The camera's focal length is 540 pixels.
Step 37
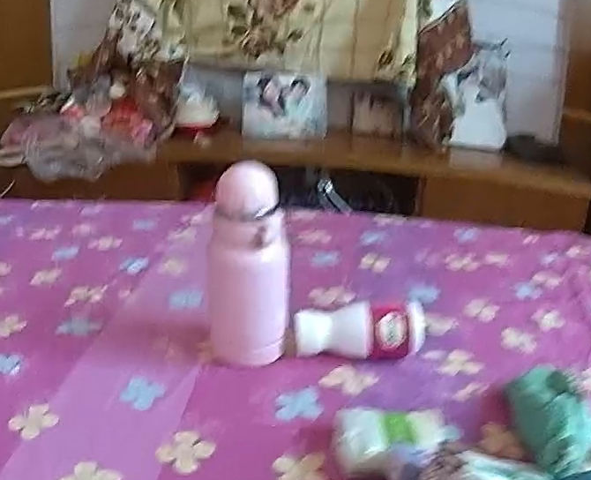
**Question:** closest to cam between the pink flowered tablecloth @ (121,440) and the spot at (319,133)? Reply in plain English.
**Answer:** The pink flowered tablecloth @ (121,440) is closer.

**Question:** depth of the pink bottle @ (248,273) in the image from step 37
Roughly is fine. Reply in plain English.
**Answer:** The pink bottle @ (248,273) in the image from step 37 sits about 425 millimetres away.

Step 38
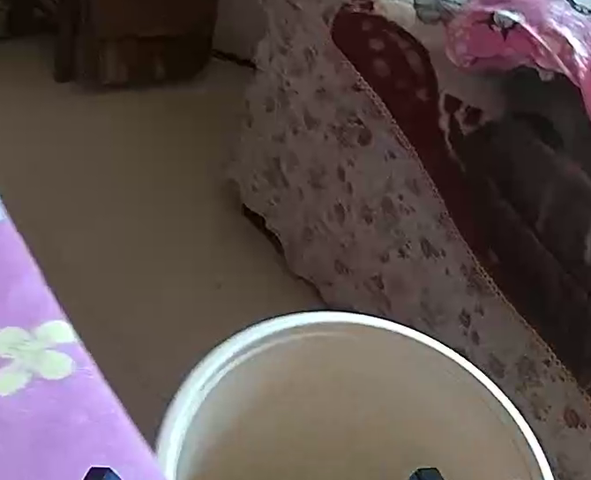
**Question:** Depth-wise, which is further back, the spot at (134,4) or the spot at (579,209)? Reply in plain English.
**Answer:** The spot at (134,4), I'd say.

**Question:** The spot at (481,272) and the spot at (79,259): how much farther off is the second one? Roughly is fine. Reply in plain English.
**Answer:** That's about 243 millimetres.

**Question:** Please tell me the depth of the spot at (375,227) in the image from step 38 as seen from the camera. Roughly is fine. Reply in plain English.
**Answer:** 738 millimetres.

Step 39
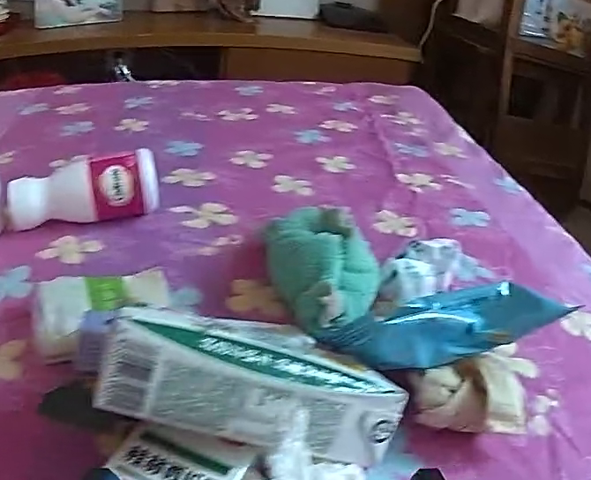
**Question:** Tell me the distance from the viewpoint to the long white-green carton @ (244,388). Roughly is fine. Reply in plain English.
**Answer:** Maybe 187 millimetres.

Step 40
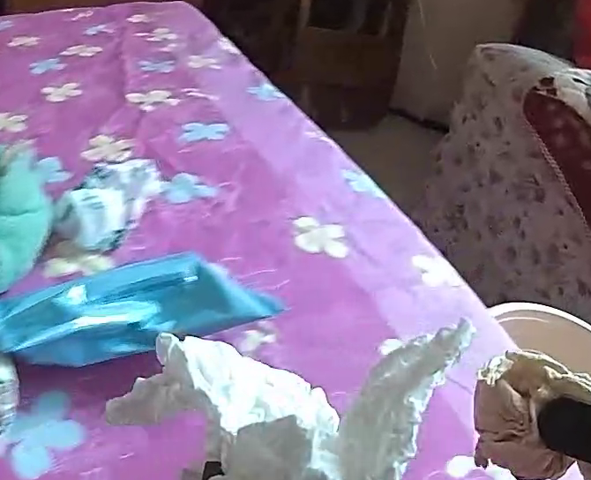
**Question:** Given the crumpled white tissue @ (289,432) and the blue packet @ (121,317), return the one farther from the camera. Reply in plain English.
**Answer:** That's the blue packet.

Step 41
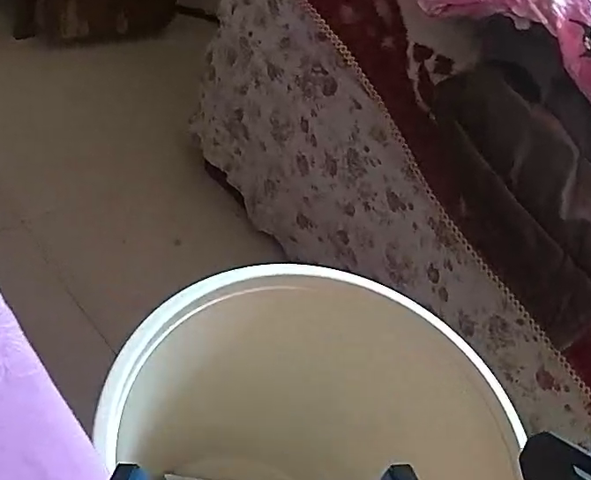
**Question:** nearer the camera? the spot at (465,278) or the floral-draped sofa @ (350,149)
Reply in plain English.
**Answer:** Should be the spot at (465,278).

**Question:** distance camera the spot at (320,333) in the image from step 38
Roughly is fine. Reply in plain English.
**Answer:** The camera is 362 millimetres from the spot at (320,333) in the image from step 38.

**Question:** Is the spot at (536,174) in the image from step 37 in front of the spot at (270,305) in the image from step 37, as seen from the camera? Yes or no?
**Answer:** no

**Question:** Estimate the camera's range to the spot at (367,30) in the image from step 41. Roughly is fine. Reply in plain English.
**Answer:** About 588 millimetres from the camera.

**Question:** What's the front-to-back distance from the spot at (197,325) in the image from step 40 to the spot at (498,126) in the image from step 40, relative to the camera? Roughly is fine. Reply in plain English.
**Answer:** Estimated 703 millimetres.

